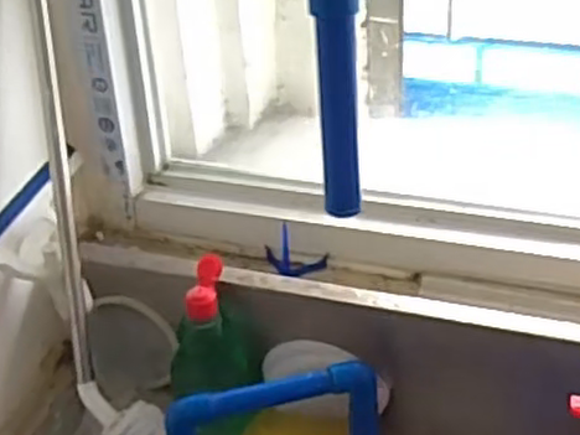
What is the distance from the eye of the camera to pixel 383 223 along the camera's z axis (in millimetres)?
822

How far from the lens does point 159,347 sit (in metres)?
0.874

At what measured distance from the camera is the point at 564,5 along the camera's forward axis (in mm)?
2393

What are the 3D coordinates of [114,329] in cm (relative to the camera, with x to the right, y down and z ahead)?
(-17.3, 10.8, 84.9)

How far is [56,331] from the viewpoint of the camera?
856 millimetres

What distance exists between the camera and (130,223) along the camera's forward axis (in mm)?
893

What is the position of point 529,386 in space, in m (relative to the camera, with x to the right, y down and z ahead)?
(0.217, 0.150, 0.776)

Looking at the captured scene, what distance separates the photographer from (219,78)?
1030 millimetres

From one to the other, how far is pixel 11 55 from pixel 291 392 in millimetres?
381

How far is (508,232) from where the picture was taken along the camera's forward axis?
30.79 inches

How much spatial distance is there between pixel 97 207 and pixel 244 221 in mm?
158

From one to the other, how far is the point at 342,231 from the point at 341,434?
0.193 metres

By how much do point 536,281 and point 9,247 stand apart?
1.525ft

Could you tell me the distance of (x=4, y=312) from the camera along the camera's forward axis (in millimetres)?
785

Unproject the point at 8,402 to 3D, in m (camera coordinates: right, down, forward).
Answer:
(-0.261, 0.169, 0.808)

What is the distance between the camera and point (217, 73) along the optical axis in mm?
1023

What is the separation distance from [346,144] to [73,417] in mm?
524

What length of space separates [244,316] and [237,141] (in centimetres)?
32.3
